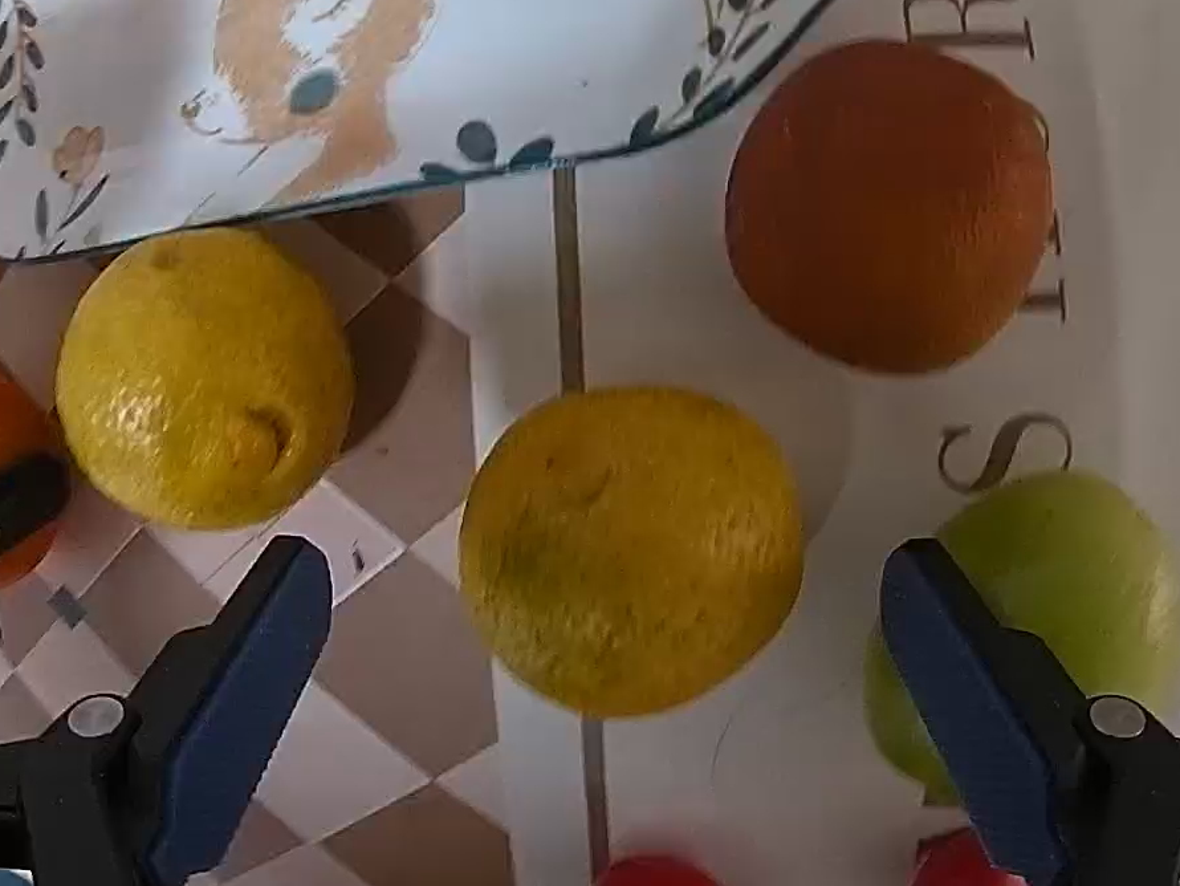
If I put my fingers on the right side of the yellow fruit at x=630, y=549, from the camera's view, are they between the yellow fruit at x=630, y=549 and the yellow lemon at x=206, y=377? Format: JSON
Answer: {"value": "no"}
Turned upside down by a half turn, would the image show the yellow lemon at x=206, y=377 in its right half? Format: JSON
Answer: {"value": "yes"}
